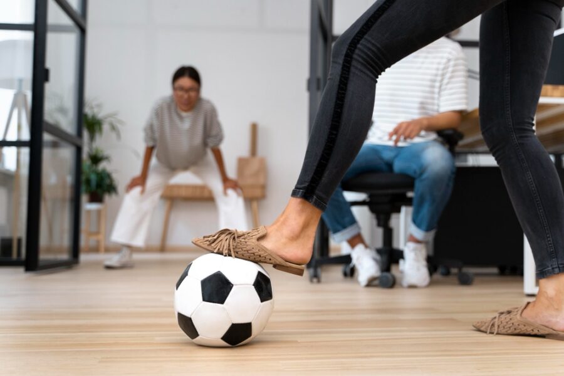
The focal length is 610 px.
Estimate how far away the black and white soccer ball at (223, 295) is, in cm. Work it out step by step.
Edge pixels: (174, 300), (273, 300)
True size ≈ 17.7 cm
Apparent size = 273 - 174 = 99 px
Depth = focal length · true size / apparent size = 610 · 17.7 / 99 = 109.1 cm
